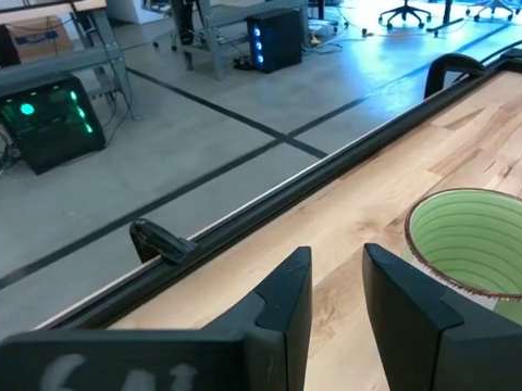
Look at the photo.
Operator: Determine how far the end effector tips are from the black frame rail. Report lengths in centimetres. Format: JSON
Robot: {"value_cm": 24.8}
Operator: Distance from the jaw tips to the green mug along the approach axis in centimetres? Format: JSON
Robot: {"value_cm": 11.1}
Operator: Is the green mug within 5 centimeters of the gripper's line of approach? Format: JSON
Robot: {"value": false}
